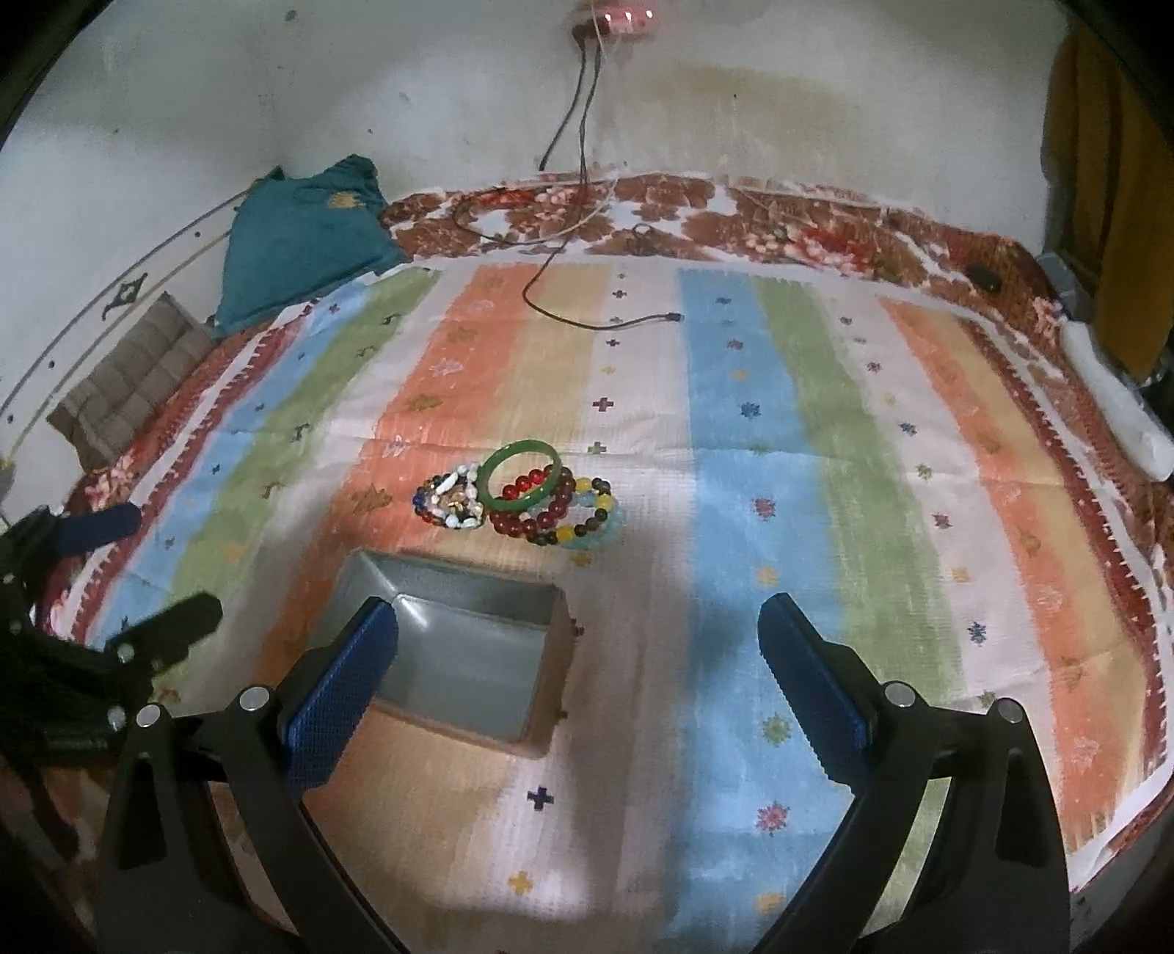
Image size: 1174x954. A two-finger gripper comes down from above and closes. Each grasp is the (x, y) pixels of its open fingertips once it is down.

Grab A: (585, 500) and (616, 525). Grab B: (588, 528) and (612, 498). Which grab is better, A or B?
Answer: A

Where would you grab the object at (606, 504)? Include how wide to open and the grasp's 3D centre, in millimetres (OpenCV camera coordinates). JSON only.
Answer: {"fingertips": [[544, 555], [630, 492]], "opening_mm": 84, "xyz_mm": [2, 31, 336]}

